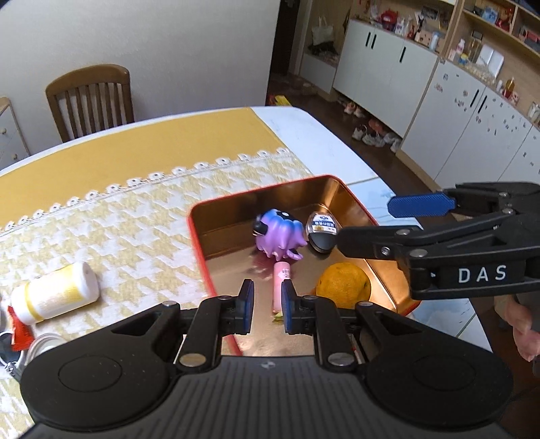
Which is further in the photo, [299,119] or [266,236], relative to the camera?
[299,119]

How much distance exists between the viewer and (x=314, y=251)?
299 millimetres

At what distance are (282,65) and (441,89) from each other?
1.974m

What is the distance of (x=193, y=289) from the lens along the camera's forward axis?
250 mm

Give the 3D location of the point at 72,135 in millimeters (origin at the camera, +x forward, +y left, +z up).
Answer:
(856, 898, 414)

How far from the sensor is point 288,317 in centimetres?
10.4

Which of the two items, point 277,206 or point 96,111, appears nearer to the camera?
point 277,206

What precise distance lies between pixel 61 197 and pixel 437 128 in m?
2.051

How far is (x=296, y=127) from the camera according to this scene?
1.586 ft

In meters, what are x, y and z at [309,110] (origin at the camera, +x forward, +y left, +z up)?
(2.185, -0.402, 1.072)

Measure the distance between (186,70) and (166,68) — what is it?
0.096 meters

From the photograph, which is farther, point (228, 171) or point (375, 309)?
point (228, 171)

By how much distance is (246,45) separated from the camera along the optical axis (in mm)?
969

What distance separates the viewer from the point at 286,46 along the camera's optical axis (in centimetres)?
243.6

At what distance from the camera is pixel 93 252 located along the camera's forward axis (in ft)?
0.835

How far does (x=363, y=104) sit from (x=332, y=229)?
2215mm

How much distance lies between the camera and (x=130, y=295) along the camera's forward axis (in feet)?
0.764

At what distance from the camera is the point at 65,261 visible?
0.238m

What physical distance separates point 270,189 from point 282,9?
2926 mm

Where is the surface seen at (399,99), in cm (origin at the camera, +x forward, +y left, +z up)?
(165.8, -106.5, 101.5)

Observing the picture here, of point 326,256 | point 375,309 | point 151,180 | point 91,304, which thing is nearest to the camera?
point 375,309

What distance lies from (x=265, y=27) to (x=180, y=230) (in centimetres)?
113.5

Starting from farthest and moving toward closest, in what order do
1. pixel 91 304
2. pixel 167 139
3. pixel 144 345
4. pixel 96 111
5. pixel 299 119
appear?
pixel 96 111 → pixel 299 119 → pixel 167 139 → pixel 91 304 → pixel 144 345
